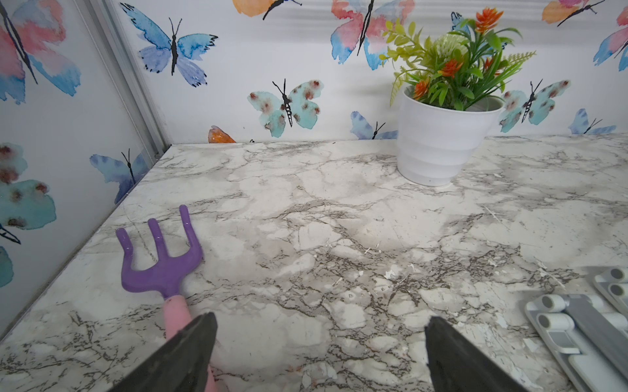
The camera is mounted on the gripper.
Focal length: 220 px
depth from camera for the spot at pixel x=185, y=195 About 32.0 cm
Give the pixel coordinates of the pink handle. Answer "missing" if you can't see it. x=177, y=316
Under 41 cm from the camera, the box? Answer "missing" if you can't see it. missing
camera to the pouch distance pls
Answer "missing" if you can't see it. missing
